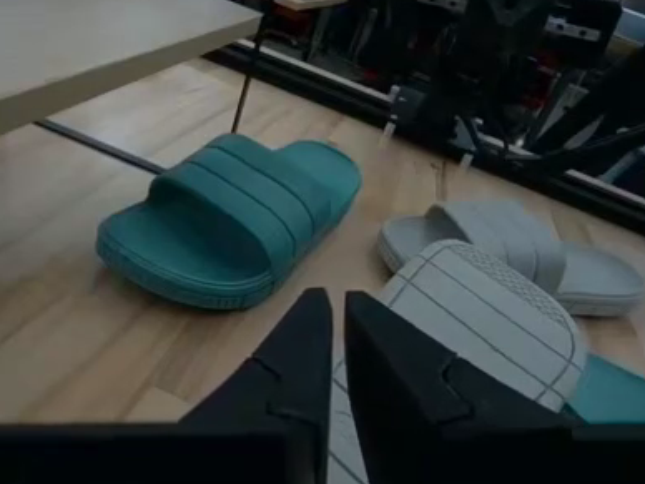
(1) How far are the point at (55, 74) and the ribbed strap at (250, 200) from each other in m? Answer in a sentence.
Solution: The 3D distance between the point at (55, 74) and the ribbed strap at (250, 200) comes to 0.177 metres.
(2) What's the camera depth reading for the ribbed strap at (250, 200) in m? Answer in a sentence.
Solution: The image puts the ribbed strap at (250, 200) at a depth of 0.339 metres.
(3) If you measured from the camera, would the point at (398, 127) or the point at (78, 278) be closer? Answer in a sentence.
Solution: Comparing how far the point at (398, 127) and the point at (78, 278) are from the camera, the nearer is the point at (78, 278).
(4) nearer the camera? the point at (512, 370) or the point at (576, 409)
Answer in a sentence.
Solution: Checking the point at (512, 370) against the point at (576, 409), the one with less depth is the point at (512, 370).
(5) Need depth of the point at (55, 74) from the camera. (Unit: m) Answer in a sentence.
Solution: In this image, the depth of the point at (55, 74) is roughly 0.169 metres.
(6) Measure the point at (78, 278) to the point at (512, 370), straight line. (Unit: m) Answer in a sentence.
Solution: Measured point to point, the point at (78, 278) and the point at (512, 370) are 0.239 metres apart.
(7) what is distance between the point at (576, 409) and the point at (39, 266)
(Unit: m) Answer in a sentence.
Solution: The point at (576, 409) and the point at (39, 266) are 0.322 metres apart.
